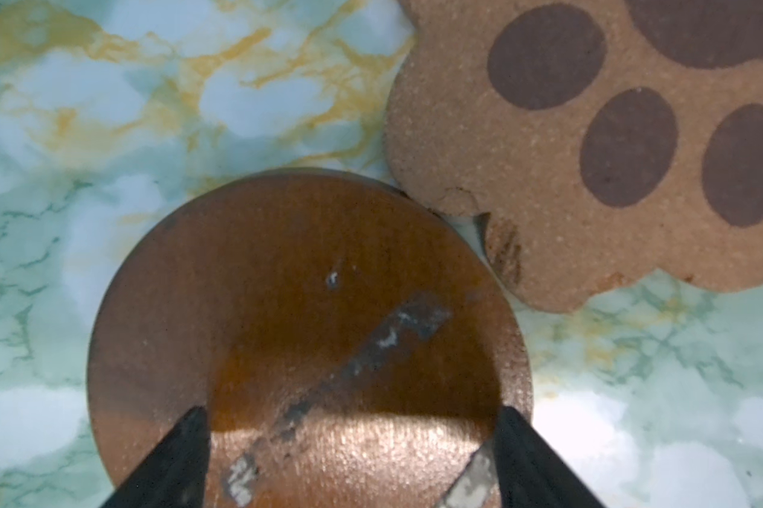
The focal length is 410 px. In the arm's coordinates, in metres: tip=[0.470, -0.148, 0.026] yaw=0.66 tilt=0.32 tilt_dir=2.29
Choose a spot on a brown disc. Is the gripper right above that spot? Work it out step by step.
Brown disc: pixel (308, 336)
Spot straight below the gripper: (342, 419)
Gap right in the image ≈ -0.008 m
Gap up in the image ≈ 0.020 m
Image right, in the arm's axes = (cos(yaw), sin(yaw)) = (cos(0.66), sin(0.66)) = (0.790, 0.613)
Image up, in the arm's axes = (-sin(yaw), cos(yaw)) = (-0.613, 0.790)
Move = gap right × image right + gap up × image up = -0.008 × (0.790, 0.613) + 0.020 × (-0.613, 0.790) = (-0.019, 0.011) m
Target = tip + move = (0.470, -0.148) + (-0.019, 0.011) = (0.451, -0.137) m
Distance to move = √((-0.019)² + 0.011²) = 0.022 m
Lined up (within 0.02 m)? 0.022 ≥ 0.02, so no
